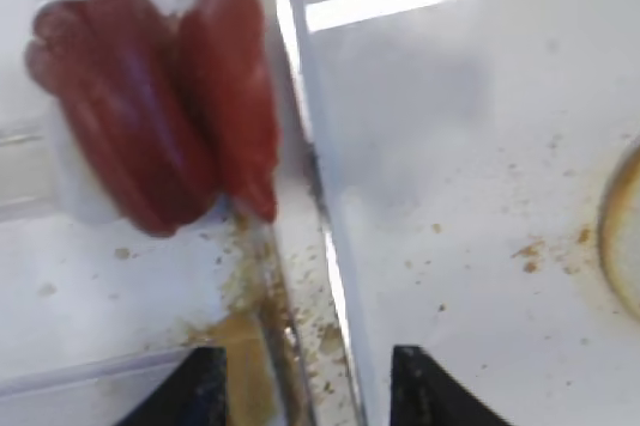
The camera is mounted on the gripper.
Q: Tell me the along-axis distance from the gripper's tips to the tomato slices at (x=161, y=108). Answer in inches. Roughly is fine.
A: 3 in
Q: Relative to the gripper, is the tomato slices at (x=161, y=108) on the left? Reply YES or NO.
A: YES
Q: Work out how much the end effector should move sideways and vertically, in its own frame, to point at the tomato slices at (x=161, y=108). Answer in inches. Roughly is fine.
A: 2 in to the left, then 2 in up
